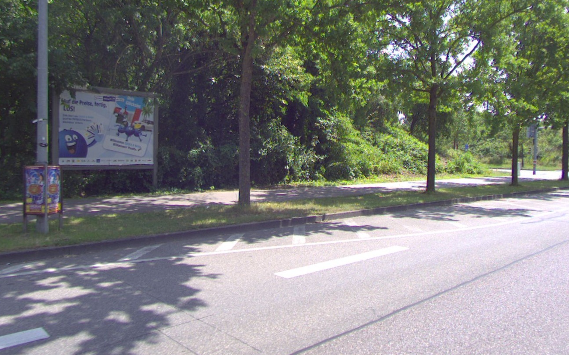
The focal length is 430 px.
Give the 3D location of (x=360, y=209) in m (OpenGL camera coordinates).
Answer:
(2.04, -0.83, -12.17)

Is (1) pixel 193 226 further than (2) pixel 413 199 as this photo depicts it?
No

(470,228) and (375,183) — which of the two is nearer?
(470,228)

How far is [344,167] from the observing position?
927 inches

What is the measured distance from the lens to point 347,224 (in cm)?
1010

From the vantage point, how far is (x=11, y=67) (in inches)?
446

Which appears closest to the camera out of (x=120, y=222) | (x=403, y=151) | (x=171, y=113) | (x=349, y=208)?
(x=120, y=222)

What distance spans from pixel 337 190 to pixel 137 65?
9190 millimetres

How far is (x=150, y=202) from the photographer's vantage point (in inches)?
478

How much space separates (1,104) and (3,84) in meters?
1.20

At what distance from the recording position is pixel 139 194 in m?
15.2

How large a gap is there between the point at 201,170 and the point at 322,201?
5.35 m

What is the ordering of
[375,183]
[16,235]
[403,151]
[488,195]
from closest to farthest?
[16,235], [488,195], [375,183], [403,151]

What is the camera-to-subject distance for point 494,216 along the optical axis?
1217 cm

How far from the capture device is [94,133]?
14.7 m

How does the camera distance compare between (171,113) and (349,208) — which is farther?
(171,113)

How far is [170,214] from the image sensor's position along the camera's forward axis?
10.2m

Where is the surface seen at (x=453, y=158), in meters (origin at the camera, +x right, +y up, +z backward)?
(14.74, 1.63, -39.87)

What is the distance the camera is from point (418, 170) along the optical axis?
97.4 feet

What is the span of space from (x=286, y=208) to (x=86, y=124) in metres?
7.89

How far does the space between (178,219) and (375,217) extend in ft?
16.8

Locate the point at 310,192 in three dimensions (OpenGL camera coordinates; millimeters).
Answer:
(949, -547, -16605)

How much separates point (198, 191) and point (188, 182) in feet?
5.97
